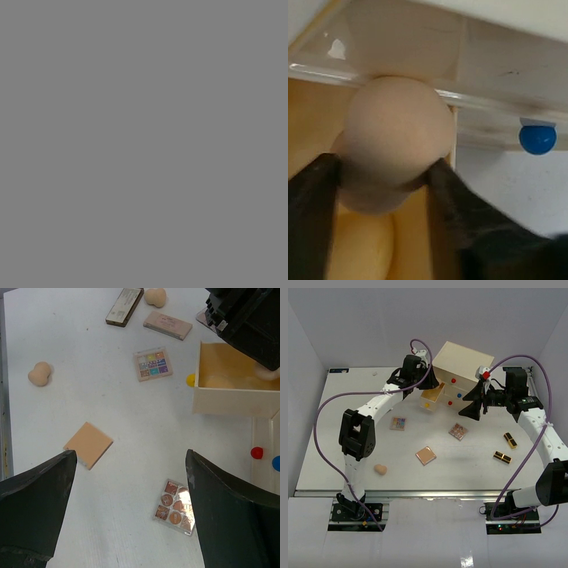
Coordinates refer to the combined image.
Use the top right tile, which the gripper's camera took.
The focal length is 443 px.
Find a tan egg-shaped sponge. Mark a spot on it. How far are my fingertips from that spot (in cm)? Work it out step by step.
Where the fingertips would meet: at (379, 166), depth ≈ 14.9 cm
Tan egg-shaped sponge: at (398, 129), depth ≈ 13.3 cm
Forward = object depth - fingertip depth = 13.3 - 14.9 = -1.6 cm
Right of the fingertips ≈ 0.6 cm
Down from the fingertips ≈ -1.3 cm
Distance = √(forward² + right² + down²) = √((-1.6)² + 0.6² + (-1.3)²) = 2.1 cm
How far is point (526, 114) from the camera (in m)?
0.18
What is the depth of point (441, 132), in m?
0.14
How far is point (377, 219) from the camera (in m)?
0.20
